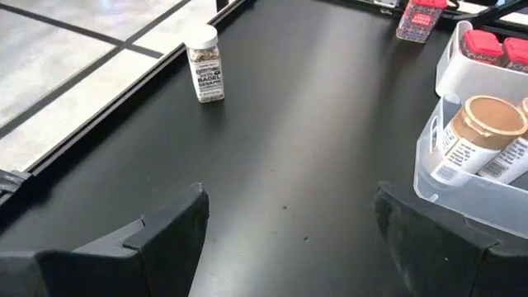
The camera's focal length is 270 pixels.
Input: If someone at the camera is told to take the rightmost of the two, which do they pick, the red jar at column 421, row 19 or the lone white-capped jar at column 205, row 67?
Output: the red jar
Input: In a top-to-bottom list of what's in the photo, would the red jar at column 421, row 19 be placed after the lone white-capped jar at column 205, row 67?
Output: no
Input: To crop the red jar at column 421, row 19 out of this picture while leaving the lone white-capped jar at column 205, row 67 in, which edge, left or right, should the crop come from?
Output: right
